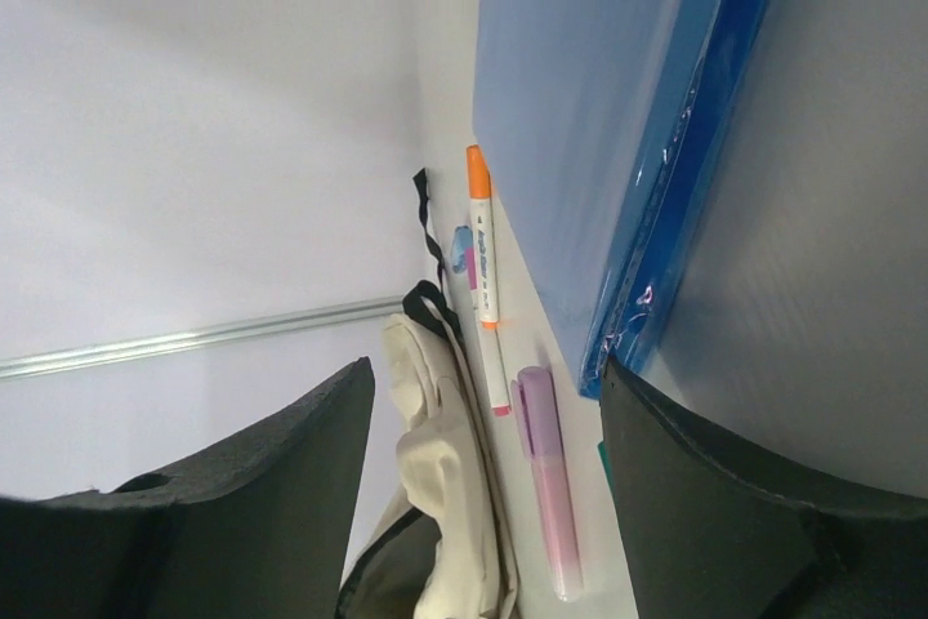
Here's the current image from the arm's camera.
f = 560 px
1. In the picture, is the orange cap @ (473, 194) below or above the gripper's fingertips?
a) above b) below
a)
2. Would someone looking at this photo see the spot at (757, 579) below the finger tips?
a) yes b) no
a)
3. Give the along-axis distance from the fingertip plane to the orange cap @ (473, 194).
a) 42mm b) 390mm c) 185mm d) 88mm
c)
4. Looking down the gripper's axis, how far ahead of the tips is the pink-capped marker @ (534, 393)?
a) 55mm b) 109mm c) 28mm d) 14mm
a)
